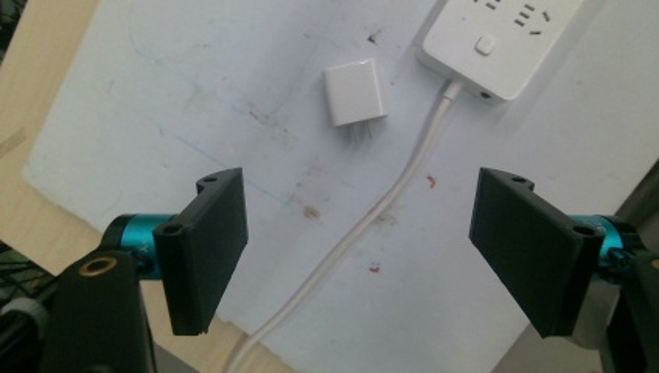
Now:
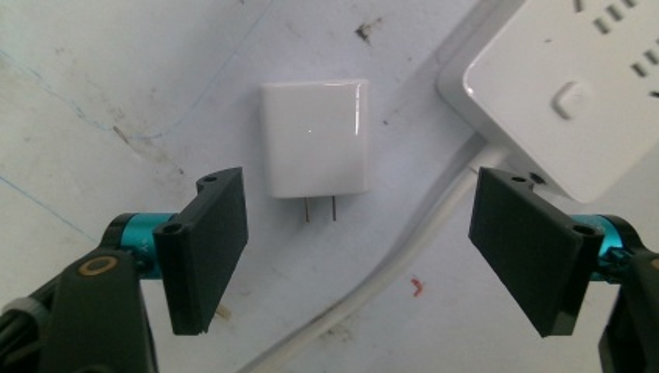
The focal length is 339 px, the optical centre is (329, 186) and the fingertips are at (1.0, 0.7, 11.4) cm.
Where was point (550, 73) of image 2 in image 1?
[470, 35]
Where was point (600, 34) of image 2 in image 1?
[491, 10]
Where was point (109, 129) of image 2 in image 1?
[248, 113]
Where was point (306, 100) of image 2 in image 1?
[346, 73]
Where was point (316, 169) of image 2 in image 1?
[355, 106]
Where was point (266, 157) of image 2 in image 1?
[329, 106]
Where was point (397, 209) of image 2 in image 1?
[408, 132]
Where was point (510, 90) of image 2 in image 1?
[450, 47]
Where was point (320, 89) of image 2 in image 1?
[352, 67]
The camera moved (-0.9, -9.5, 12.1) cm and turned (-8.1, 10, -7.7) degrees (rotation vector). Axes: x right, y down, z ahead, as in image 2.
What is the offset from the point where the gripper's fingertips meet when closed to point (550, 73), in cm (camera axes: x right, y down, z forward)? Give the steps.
Same point in image 1: (470, 35)
Lens distortion: small
Corrected for the turn = (470, 35) rotated by (8.1, -10, 7.7) degrees = (434, 2)
Disparity in x = 434 - 550 = -116 px
Pixels from centre = 434 - 329 = 105 px
Depth = (focal length × move right - pixels from centre × move ahead) / disparity = (339 × (-0.9) - 105 × 12.1) / (-116) = (-305.1 - 1270.5) / (-116) = -1575.6 / (-116) = 13.6 cm
Right of the camera = (x - centre x) × depth / focal length = (550 - 329) × 13.6 / 339 = 8.9 cm
Down from the camera = (y - centre y) × depth / focal length = (73 - 186) × 13.6 / 339 = -4.5 cm
Offset = (right, down, depth) - fingertips = (8.9, -4.5, 13.6) - (1.0, 0.7, 11.4) = (7.9, -5.2, 2.2) cm
Between the fingers? no
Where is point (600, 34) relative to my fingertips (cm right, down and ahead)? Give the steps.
Same point in image 1: (491, 10)
Lens distortion: small
Corrected for the turn = (491, 10) rotated by (8.1, -10, 7.7) degrees = (458, -19)
Disparity in x = 458 - 600 = -142 px
Pixels from centre = 458 - 329 = 129 px
Depth = (focal length × move right - pixels from centre × move ahead) / disparity = (339 × (-0.9) - 129 × 12.1) / (-142) = (-305.1 - 1560.9) / (-142) = -1866 / (-142) = 13.1 cm
Right of the camera = (x - centre x) × depth / focal length = (600 - 329) × 13.1 / 339 = 10.5 cm
Down from the camera = (y - centre y) × depth / focal length = (34 - 186) × 13.1 / 339 = -5.9 cm
Offset = (right, down, depth) - fingertips = (10.5, -5.9, 13.1) - (1.0, 0.7, 11.4) = (9.5, -6.6, 1.7) cm
Between the fingers? no
